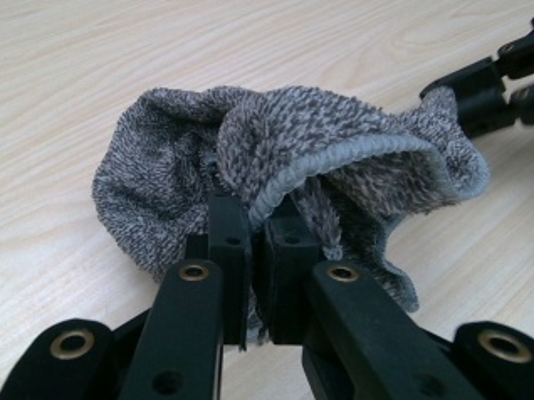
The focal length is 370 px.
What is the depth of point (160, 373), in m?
0.050
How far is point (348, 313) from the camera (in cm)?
6.1
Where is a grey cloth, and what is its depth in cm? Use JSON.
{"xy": [370, 167], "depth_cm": 10.7}
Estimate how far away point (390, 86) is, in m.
0.280
